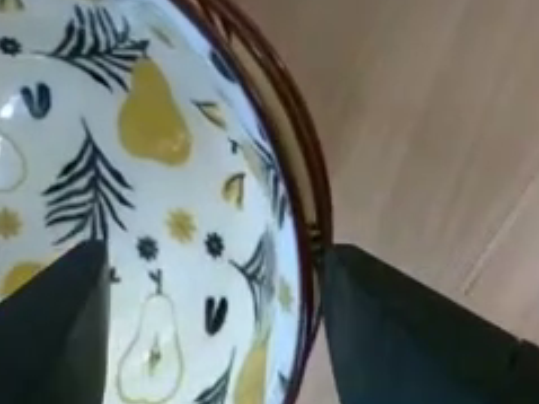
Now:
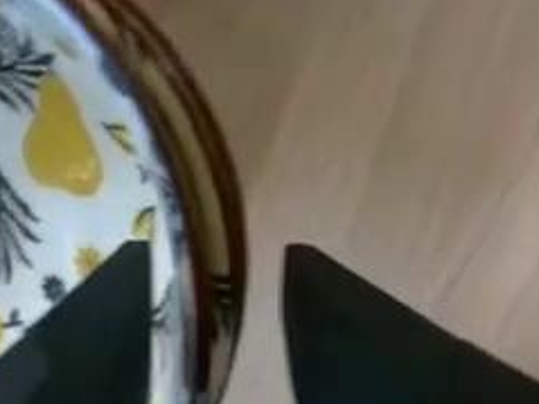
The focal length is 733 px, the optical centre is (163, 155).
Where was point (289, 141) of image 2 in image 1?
[333, 127]
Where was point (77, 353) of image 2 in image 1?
on the gripper
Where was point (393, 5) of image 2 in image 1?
[435, 9]
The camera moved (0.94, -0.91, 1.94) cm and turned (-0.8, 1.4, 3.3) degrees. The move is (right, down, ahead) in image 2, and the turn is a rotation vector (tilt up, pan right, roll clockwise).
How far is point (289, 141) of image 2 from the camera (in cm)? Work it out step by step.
In image 1: (333, 127)
Lens distortion: small
With the camera's turn undone = (333, 127) rotated by (0.8, -1.4, -3.3) degrees = (312, 108)
Parallax in y = 108 - 141 = -33 px
Pixels from centre = 108 - 155 = -47 px
Depth = (focal length * move down - pixels from centre * move ahead) / parallax = (733 * (-0.91) - (-47) * 1.94) / (-33) = (-667.03 - (-91.18)) / (-33) = -575.85 / (-33) = 17.4 cm
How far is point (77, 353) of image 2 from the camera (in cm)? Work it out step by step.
In image 1: it moves with the camera, so can't triangulate
Estimated depth ≈ 6.9 cm
